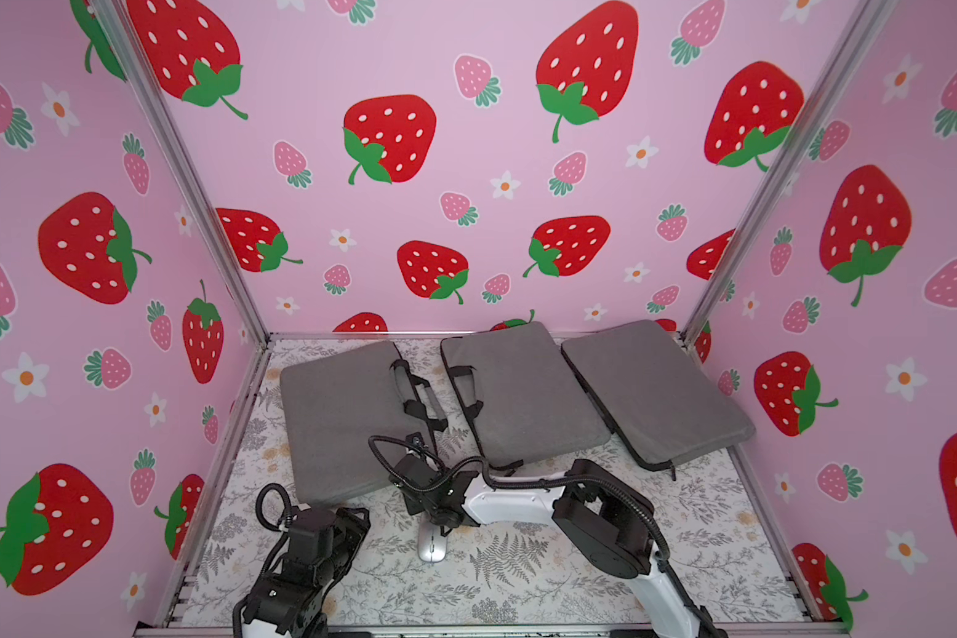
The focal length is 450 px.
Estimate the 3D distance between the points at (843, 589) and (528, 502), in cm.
64.6
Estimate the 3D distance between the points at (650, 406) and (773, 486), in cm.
29.0
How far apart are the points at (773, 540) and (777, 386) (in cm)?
31.8
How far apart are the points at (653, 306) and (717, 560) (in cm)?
64.8
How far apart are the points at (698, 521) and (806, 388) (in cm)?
33.0
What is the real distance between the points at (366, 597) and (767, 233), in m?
1.118
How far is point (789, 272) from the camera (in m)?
0.918
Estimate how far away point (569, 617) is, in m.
0.797
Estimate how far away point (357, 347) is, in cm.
121.0
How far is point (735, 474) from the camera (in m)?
0.979
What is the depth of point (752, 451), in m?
1.015
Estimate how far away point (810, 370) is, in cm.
85.5
